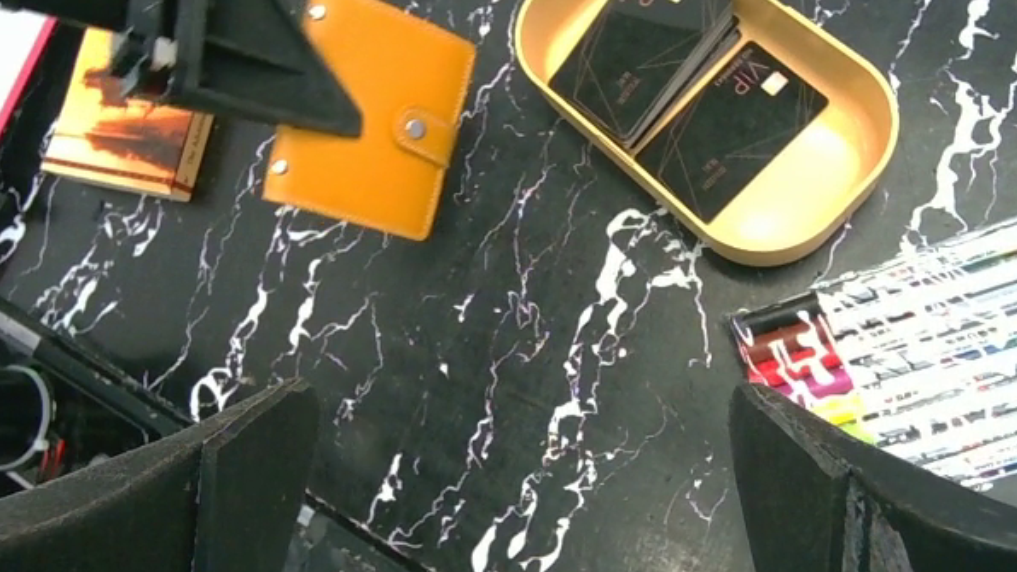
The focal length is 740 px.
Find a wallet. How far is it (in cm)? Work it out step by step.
Pixel: (367, 180)
Opposite edges: (345, 219), (397, 8)
Size in the image = sqrt((397 - 345)**2 + (219 - 8)**2) = 217 px
Actual size ~ 10.3 cm
Distance = focal length * actual size / size in the image = 740 * 10.3 / 217 = 35.1 cm
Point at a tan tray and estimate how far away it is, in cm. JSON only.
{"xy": [804, 193], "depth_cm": 35.3}
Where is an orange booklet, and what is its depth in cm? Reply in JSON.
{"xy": [127, 142], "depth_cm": 47.0}
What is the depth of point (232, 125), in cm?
47.3
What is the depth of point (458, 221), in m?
0.414
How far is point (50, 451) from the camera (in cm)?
46.2
